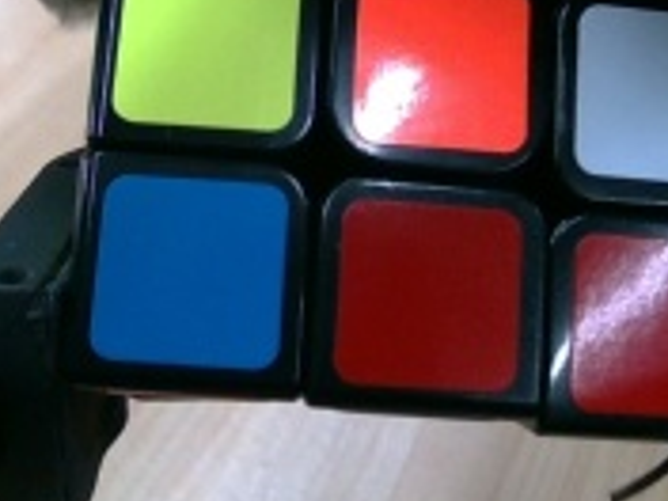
how far away is the spot at (620, 89) from the camera in this shot Answer: 3.2 inches
distance from the spot at (20, 381) to the spot at (218, 252)? Answer: 0.8 inches
From this vantage point, how far off is the spot at (20, 381)? Answer: 2.9 inches
